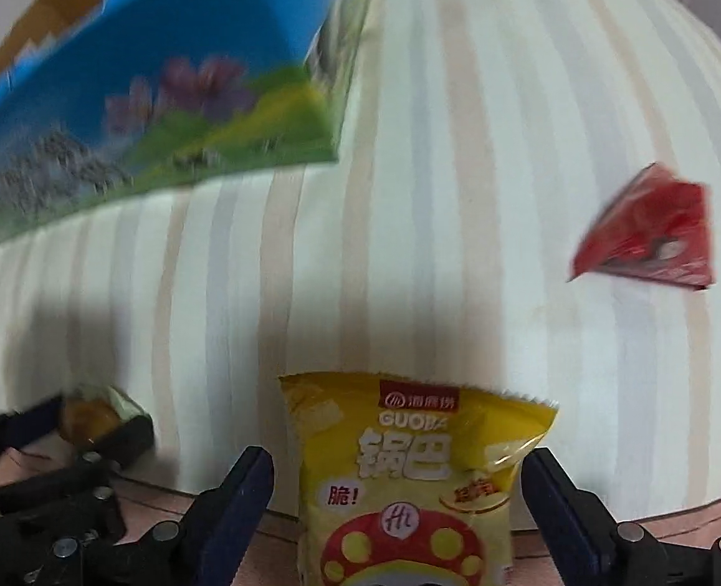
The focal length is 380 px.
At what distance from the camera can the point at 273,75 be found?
4.46 inches

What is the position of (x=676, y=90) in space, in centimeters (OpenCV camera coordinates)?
(15.4, -11.4, 12.6)

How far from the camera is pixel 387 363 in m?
0.13

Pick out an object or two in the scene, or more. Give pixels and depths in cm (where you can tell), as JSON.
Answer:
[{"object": "yellow panda-print crisp bag", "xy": [405, 507], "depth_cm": 9.4}, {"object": "red triangular packet", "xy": [649, 232]}]

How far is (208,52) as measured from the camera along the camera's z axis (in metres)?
0.10

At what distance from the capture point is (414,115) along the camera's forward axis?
146mm

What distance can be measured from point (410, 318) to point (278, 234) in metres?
0.06

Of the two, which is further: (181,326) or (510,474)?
(181,326)

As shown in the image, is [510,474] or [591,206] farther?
[591,206]

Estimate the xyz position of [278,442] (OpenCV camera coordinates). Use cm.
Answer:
(-3.1, 5.4, 13.2)

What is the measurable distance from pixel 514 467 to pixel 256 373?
96mm

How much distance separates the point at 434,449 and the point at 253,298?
8.7cm

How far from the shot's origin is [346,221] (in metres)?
0.14

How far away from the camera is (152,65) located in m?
0.10

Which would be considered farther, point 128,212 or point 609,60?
point 128,212

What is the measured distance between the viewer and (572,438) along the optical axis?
0.352 ft

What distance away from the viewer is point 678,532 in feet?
0.27

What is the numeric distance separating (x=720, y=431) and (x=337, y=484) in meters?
0.14
